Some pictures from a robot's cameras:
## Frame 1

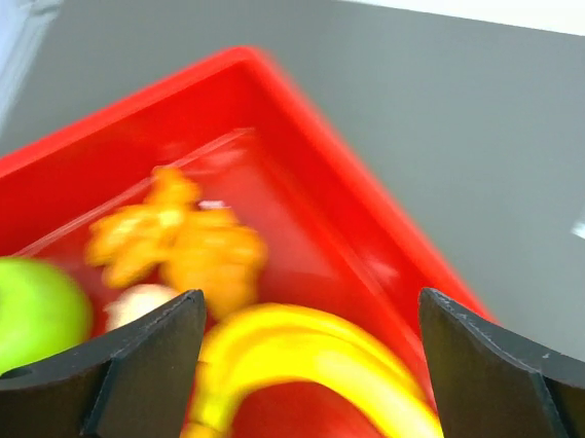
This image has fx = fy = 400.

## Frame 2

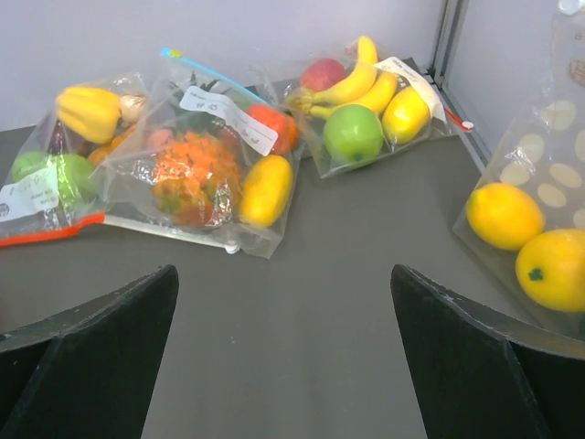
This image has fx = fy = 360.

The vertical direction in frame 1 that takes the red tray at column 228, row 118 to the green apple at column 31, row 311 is down.
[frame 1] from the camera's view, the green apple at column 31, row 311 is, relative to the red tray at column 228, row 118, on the left.
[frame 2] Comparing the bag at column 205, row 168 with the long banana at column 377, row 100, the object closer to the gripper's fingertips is the bag.
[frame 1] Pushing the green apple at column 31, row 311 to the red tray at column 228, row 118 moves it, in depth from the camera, farther
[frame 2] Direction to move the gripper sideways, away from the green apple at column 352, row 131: left.
